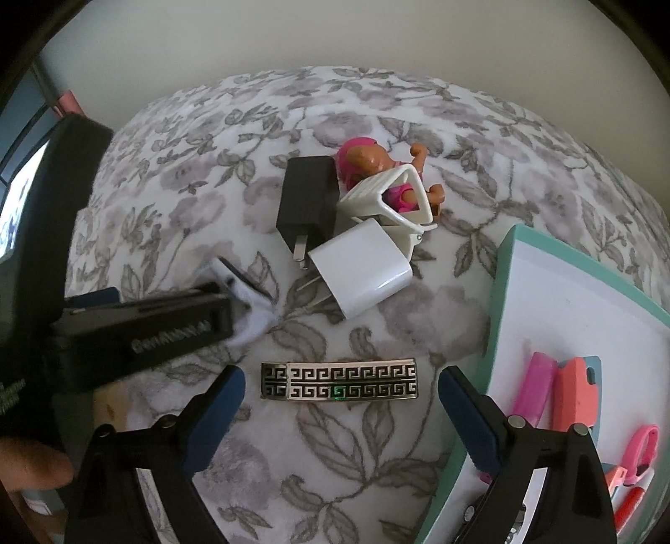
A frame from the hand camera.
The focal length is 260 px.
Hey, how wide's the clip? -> 1.9 centimeters
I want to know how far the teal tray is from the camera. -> 11.6 centimeters
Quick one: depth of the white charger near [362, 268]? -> 12.7 centimeters
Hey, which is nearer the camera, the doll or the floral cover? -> The floral cover
